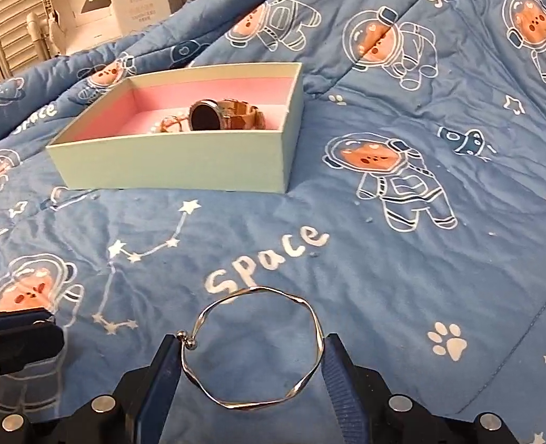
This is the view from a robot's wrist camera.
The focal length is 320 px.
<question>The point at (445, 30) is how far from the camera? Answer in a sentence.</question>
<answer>I'd say 26.8cm.</answer>
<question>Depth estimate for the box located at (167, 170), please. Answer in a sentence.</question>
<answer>Its depth is about 22.1cm.</answer>
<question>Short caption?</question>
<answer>Gripper holding a twisted metal bangle</answer>
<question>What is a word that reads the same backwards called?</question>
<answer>A palindrome</answer>
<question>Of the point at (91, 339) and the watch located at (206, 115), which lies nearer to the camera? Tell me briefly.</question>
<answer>the point at (91, 339)</answer>
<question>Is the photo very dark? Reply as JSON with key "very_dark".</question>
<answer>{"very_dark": false}</answer>
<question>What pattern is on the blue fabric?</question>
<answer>It has cartoon animal astronauts, stars and paw prints on it.</answer>
